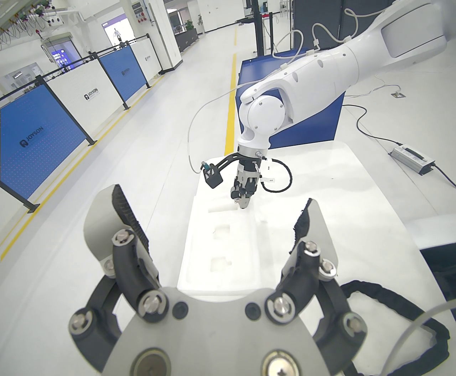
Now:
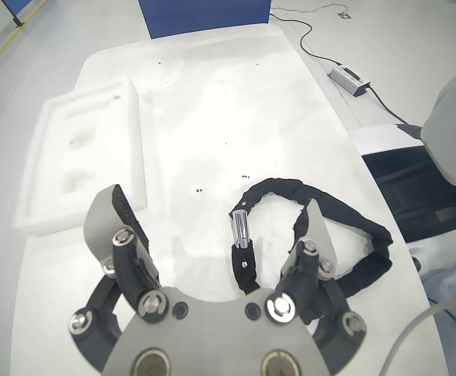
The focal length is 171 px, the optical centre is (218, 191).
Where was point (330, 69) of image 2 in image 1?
[390, 149]
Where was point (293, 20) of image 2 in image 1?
[348, 104]
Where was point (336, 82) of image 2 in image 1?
[398, 161]
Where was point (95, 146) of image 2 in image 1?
[229, 240]
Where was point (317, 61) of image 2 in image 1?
[376, 142]
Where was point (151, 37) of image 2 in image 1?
hidden
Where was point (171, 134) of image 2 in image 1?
[275, 233]
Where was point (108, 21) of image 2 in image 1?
[193, 113]
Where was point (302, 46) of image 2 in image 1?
[358, 128]
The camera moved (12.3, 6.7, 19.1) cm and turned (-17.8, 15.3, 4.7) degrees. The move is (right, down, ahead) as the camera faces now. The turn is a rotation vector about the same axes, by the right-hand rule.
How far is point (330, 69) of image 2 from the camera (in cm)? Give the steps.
Same point in image 1: (390, 149)
Lens distortion: too large to triangulate
Estimated depth ≈ 129.3 cm
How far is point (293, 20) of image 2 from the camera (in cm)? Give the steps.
Same point in image 1: (348, 104)
Lens distortion: too large to triangulate
Estimated depth ≈ 164.8 cm
